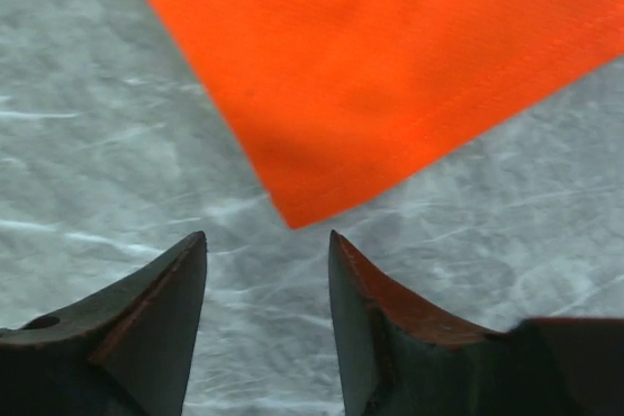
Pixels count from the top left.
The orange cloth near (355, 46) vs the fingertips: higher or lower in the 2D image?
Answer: In the 2D image, the orange cloth near (355, 46) appears higher than the fingertips.
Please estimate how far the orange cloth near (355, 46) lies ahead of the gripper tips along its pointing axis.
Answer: Looks like 4.0 cm.
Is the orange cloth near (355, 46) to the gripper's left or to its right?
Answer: Pretty sure it's right.
